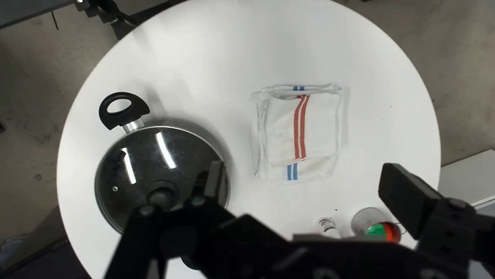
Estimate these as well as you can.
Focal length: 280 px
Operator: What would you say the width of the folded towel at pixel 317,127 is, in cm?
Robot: about 19.3 cm
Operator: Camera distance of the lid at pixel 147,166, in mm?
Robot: about 523 mm
